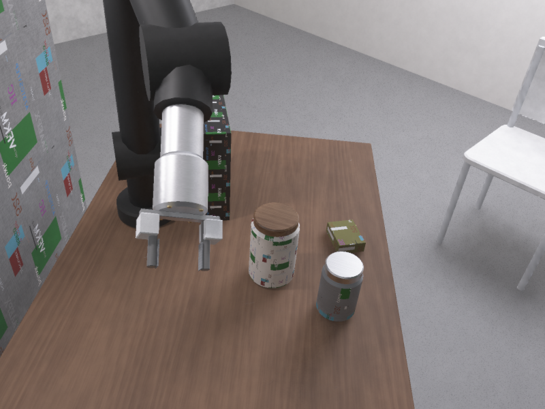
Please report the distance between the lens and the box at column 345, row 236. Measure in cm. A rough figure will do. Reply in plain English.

The box at column 345, row 236 has a depth from the camera of 95 centimetres.

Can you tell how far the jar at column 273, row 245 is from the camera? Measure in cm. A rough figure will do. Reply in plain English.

The depth of the jar at column 273, row 245 is 80 centimetres.

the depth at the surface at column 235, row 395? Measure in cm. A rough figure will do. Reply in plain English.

Relative to the camera, the surface at column 235, row 395 sits at a depth of 70 centimetres.

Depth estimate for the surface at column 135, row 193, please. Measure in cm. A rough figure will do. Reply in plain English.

The camera sees the surface at column 135, row 193 at a depth of 94 centimetres.

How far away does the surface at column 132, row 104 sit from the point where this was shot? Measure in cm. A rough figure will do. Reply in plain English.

Seen from the camera, the surface at column 132, row 104 lies at a depth of 80 centimetres.

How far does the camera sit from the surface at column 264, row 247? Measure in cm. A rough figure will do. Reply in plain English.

Measured from the camera, the surface at column 264, row 247 is 80 centimetres away.

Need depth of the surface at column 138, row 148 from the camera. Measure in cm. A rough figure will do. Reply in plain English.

Seen from the camera, the surface at column 138, row 148 lies at a depth of 87 centimetres.

